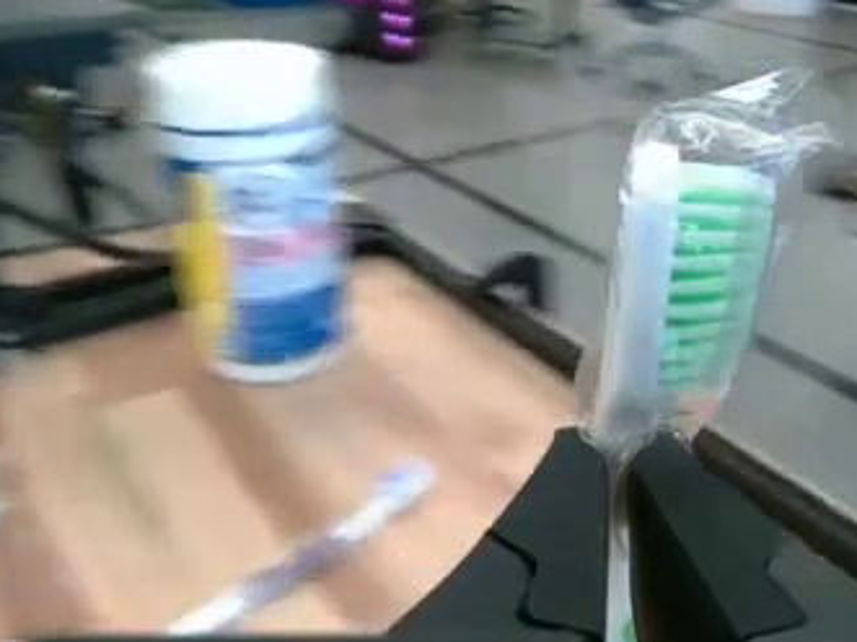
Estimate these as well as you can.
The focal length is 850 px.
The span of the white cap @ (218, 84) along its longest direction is 10.8 centimetres.
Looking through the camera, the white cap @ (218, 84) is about 49.2 centimetres away.
